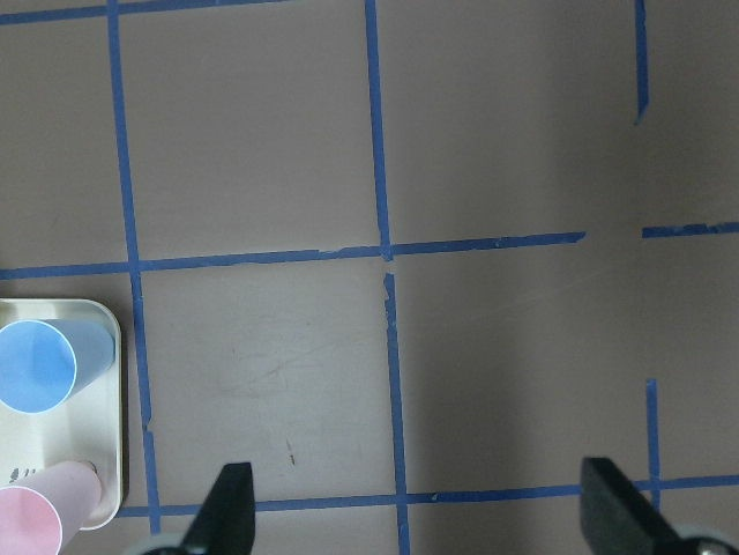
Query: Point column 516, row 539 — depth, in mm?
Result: 517 mm.
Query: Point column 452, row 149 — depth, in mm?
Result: 498 mm.
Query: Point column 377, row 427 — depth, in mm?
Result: 515 mm.
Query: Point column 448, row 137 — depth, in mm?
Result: 498 mm.
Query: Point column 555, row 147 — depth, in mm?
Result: 496 mm.
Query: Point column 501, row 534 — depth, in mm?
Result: 517 mm.
